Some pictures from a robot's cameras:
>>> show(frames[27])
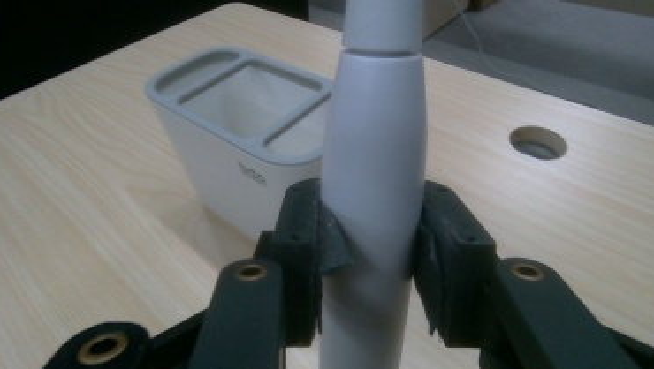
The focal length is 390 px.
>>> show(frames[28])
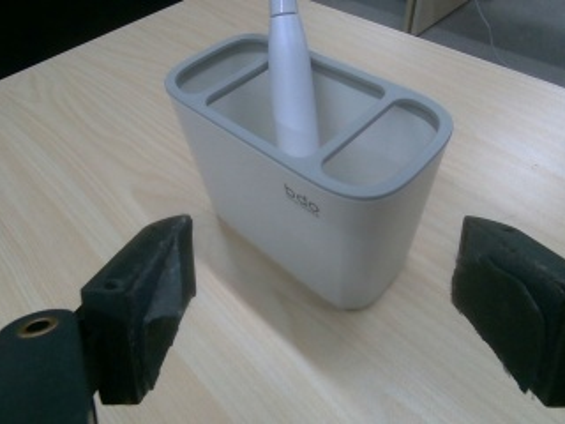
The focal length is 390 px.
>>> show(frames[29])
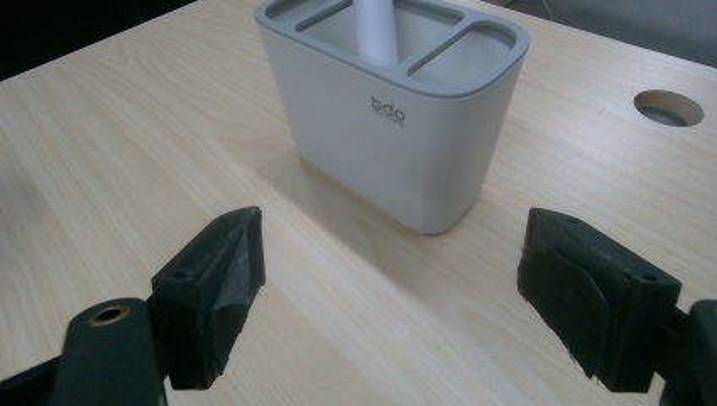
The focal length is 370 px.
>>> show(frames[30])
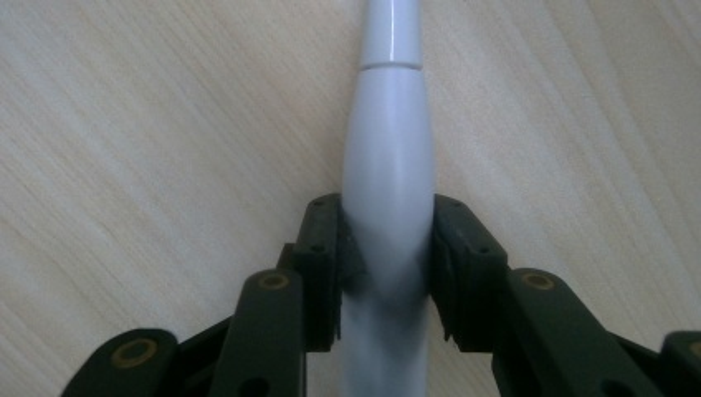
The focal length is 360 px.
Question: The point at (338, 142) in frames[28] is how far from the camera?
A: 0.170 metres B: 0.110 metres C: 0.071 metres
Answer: A

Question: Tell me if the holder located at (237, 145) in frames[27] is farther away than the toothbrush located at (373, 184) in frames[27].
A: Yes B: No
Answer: A

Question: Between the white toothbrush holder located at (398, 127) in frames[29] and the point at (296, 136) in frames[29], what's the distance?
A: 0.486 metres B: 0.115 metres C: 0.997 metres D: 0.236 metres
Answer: B

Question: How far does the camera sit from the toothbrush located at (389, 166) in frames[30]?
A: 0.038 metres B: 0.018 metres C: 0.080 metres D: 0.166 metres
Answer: C

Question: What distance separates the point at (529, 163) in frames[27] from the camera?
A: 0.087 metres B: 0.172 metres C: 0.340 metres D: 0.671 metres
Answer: C

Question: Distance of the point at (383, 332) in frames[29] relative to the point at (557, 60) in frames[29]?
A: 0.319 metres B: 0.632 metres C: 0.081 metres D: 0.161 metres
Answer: A

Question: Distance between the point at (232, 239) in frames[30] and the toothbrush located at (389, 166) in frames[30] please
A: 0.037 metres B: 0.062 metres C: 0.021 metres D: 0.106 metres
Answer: B

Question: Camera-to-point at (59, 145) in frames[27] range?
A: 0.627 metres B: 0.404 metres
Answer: B

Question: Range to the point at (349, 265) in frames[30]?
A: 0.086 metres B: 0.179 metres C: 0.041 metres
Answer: A

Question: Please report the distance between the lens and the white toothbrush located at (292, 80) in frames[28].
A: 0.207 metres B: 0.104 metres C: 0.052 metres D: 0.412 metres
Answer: A

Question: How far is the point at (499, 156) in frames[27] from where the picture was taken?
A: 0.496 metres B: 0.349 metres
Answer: B

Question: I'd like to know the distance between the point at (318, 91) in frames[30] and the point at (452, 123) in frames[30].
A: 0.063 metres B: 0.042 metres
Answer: B

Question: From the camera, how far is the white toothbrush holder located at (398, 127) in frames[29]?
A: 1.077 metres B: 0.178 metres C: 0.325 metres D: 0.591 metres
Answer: B

